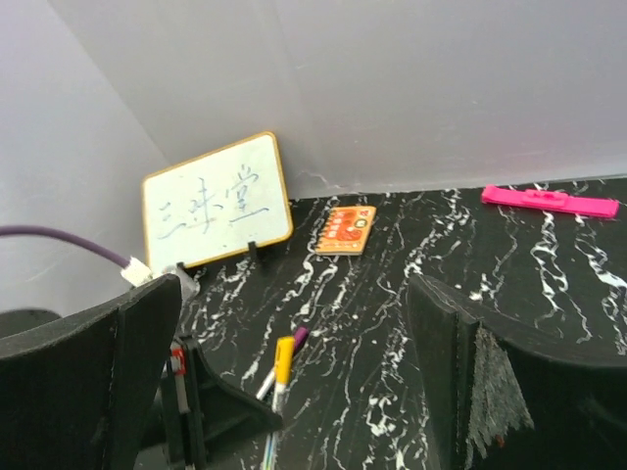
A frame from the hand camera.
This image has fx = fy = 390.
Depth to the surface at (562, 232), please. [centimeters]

47.6

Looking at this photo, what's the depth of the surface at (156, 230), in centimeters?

73.8

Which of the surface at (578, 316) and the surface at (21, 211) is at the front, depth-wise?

surface at (578, 316)

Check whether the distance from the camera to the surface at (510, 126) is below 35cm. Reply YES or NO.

NO.

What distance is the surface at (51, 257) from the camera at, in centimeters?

67.7

